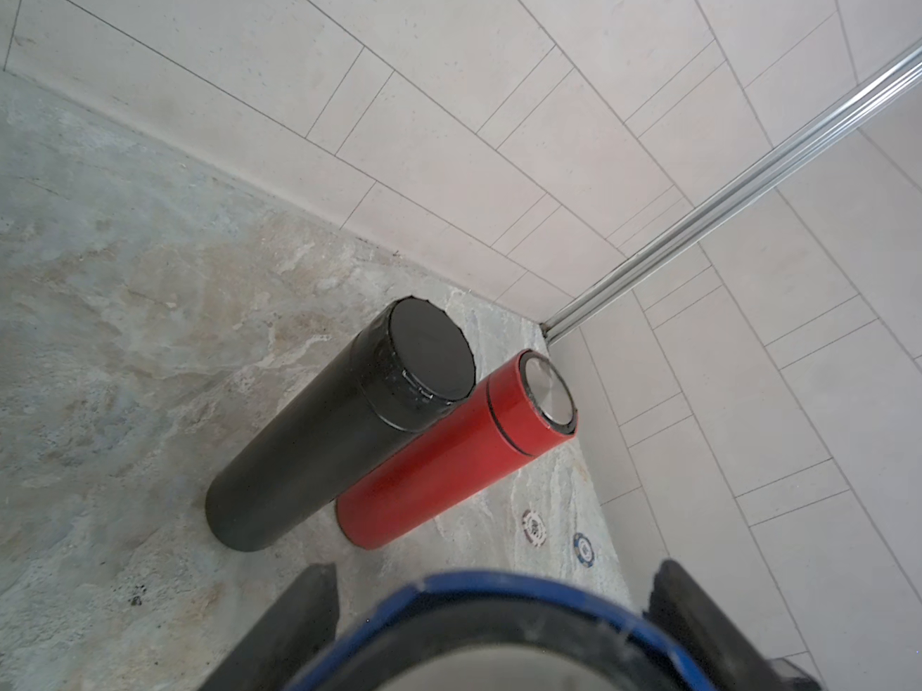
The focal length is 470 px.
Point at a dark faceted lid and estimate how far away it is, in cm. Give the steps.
Location: (430, 341)
Opposite edges: (410, 297), (454, 400)
Span in pixels = √((454 − 410)² + (400 − 297)²) = 112 px
Actual span ≈ 5.7 cm
Distance from the camera = focal length × actual span / span in pixels = 470 × 5.7 / 112 = 23.9 cm
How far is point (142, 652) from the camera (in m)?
0.272
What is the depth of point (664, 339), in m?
0.765
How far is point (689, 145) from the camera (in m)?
0.665
